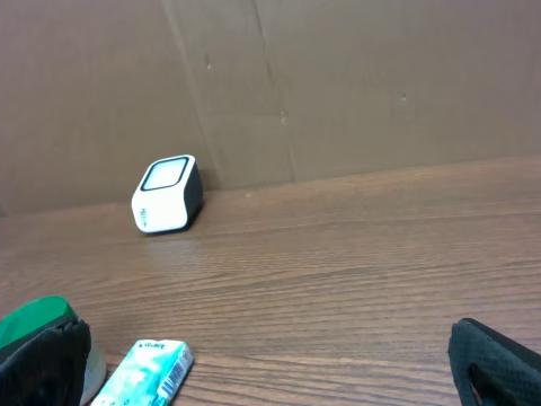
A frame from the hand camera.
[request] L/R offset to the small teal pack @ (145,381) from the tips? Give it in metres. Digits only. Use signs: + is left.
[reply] +0.106
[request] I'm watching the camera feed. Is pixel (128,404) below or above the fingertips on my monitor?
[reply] below
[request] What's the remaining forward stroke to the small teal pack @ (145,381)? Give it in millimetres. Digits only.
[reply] 133
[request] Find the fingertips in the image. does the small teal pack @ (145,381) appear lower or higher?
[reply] lower
